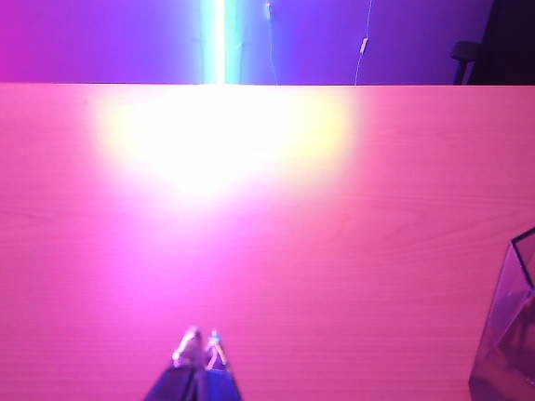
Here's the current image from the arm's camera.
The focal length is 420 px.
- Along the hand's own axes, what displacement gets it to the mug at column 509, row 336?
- right 12.8 centimeters, down 7.5 centimeters, forward 6.9 centimeters
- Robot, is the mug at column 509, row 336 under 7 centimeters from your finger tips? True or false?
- false
